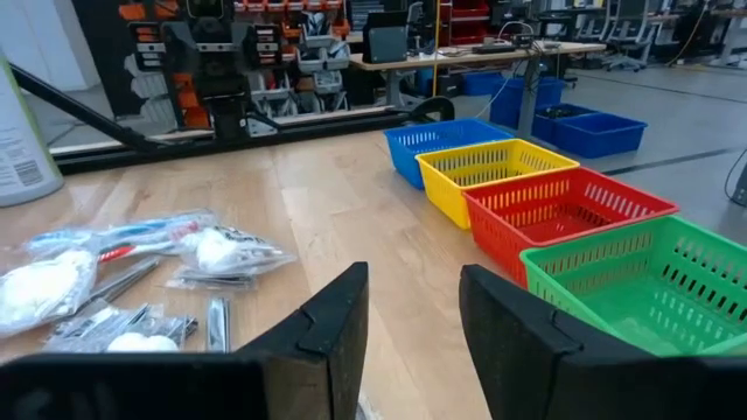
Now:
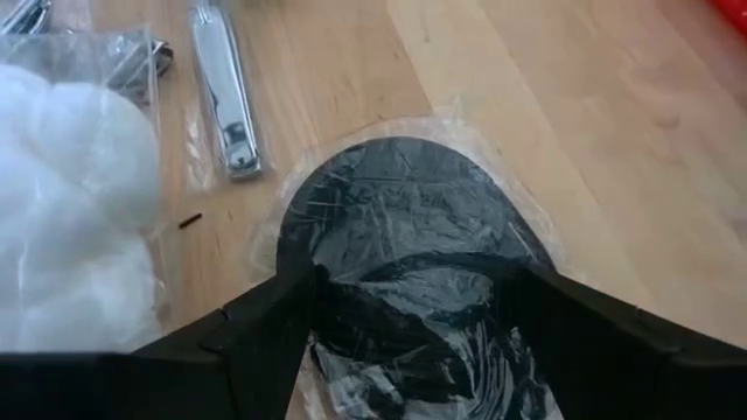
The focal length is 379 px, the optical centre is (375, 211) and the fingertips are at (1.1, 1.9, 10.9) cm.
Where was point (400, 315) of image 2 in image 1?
out of view
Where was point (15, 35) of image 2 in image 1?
[131, 324]
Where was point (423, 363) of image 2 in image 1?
out of view
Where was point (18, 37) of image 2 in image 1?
[132, 324]
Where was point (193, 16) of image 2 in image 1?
[209, 307]
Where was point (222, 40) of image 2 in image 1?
[220, 314]
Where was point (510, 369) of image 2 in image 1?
out of view
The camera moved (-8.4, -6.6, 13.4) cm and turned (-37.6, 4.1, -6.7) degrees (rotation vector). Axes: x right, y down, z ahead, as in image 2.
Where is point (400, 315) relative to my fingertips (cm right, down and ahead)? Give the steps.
Same point in image 1: out of view, so can't triangulate
Estimated depth ≈ 10.3 cm
Right of the camera = (x − centre x) × depth / focal length = (400 − 375) × 10.3 / 379 = 0.7 cm
Down from the camera = (y − centre y) × depth / focal length = (315 − 211) × 10.3 / 379 = 2.8 cm
From the fingertips = (right, down, depth) − fingertips = (0.7, 2.8, 10.3) − (1.1, 1.9, 10.9) = (-0.4, 0.9, -0.6) cm
Between the fingers? yes
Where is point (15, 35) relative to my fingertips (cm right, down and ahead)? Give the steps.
Same point in image 1: (131, 324)
Lens distortion: small
Without the rotation = (131, 324) rotated by (37.6, -4.1, 6.7) degrees = (79, 29)
Parallax in x = 79 − 15 = 64 px
Pixels from centre = 79 − 375 = -296 px
Depth = (focal length × move right − pixels from centre × move ahead) / parallax = (379 × (-8.4) − (-296) × 13.4) / 64 = (-3183.6 − (-3966.4)) / 64 = 782.8 / 64 = 12.2 cm
Right of the camera = (x − centre x) × depth / focal length = (15 − 375) × 12.2 / 379 = -11.6 cm
Down from the camera = (y − centre y) × depth / focal length = (35 − 211) × 12.2 / 379 = -5.7 cm
From the fingertips = (right, down, depth) − fingertips = (-11.6, -5.7, 12.2) − (1.1, 1.9, 10.9) = (-12.7, -7.6, 1.3) cm
Between the fingers? no
